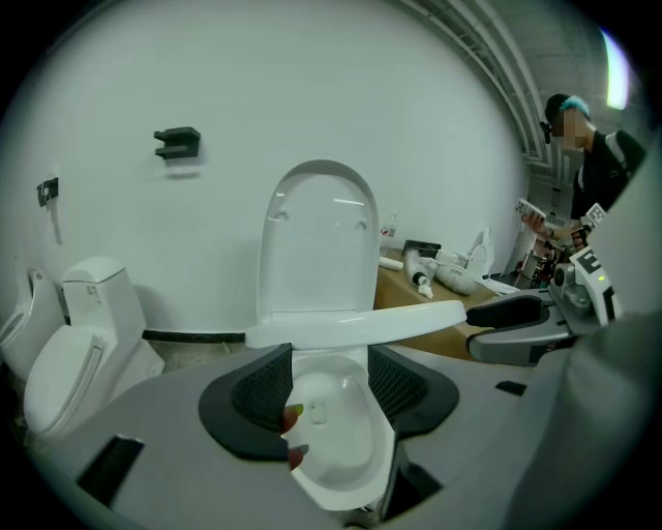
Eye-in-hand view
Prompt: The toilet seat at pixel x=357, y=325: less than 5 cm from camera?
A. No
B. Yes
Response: A

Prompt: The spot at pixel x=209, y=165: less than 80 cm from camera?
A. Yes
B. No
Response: A

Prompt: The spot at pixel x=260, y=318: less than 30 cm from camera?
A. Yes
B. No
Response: B

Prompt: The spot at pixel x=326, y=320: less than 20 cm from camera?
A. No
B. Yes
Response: B

